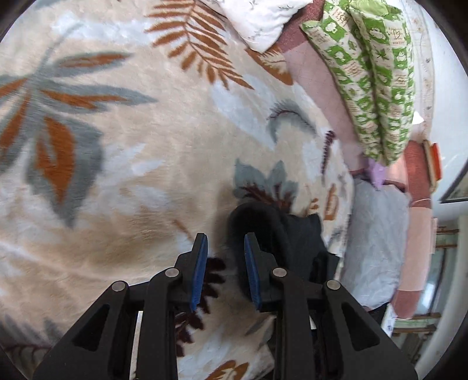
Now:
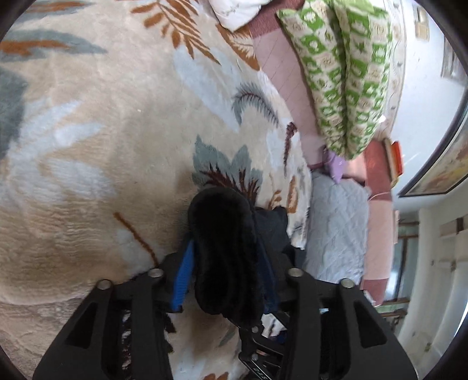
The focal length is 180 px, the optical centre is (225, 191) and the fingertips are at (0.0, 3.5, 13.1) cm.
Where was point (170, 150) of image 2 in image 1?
[215, 173]
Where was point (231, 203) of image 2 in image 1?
[262, 214]
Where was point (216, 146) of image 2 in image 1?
[254, 164]
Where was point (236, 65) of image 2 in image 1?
[269, 85]
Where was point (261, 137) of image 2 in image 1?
[297, 151]
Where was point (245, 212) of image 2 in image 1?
[271, 221]
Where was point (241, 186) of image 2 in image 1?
[276, 197]
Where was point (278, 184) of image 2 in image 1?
[315, 193]
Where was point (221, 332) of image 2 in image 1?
[250, 322]
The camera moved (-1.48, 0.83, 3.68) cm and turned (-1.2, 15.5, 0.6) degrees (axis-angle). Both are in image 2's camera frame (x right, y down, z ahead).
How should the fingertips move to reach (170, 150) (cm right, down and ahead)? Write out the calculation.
In image 1: (215, 173)
Lens distortion: too large to triangulate
Depth by eye: about 11.5 cm
Right of the camera: about -3.7 cm
Down from the camera: about -2.7 cm
Offset = (right, down, depth) - fingertips = (-3.7, -2.7, 11.5) - (0.0, 3.5, 13.1) = (-3.7, -6.2, -1.6) cm
Between the fingers? no
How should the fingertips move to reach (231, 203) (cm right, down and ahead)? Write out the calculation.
In image 1: (262, 214)
Lens distortion: too large to triangulate
Depth by eye: about 12.7 cm
Right of the camera = (x - centre x) * depth / focal length = (231 - 225) * 12.7 / 180 = 0.4 cm
Down from the camera = (y - centre y) * depth / focal length = (203 - 191) * 12.7 / 180 = 0.8 cm
Offset = (right, down, depth) - fingertips = (0.4, 0.8, 12.7) - (0.0, 3.5, 13.1) = (0.4, -2.7, -0.4) cm
Between the fingers? no
